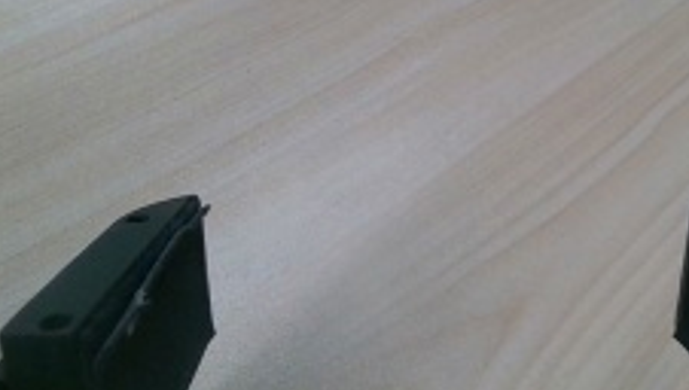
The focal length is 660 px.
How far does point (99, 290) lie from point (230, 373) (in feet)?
0.222

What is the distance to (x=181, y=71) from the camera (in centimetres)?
17.2

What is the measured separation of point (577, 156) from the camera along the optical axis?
179mm

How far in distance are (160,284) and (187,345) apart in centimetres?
1.5

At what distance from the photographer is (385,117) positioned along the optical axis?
175 millimetres

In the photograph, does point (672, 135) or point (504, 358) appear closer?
point (504, 358)

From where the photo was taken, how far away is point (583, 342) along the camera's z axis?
0.497 ft

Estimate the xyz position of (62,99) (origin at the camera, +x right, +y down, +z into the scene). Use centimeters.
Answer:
(-6.8, -2.3, 16.3)

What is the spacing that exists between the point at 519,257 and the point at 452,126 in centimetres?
4.0

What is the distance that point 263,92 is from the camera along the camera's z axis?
0.173m

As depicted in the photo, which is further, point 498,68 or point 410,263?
point 498,68

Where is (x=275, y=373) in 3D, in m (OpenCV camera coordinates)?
(-0.014, 0.037, 0.138)

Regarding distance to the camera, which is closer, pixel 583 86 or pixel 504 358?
pixel 504 358

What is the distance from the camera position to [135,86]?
6.60 inches

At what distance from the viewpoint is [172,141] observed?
162mm

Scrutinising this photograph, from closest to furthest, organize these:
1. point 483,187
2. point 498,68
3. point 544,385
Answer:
point 544,385 → point 483,187 → point 498,68

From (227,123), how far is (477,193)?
6.6 cm

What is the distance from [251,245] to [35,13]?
86 millimetres

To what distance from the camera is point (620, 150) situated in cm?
18.2

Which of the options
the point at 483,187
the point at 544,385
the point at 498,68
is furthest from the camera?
the point at 498,68

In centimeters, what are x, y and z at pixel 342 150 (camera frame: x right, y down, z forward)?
(0.0, -1.1, 16.8)

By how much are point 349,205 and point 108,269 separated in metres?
0.087

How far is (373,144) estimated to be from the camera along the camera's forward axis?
0.559 ft
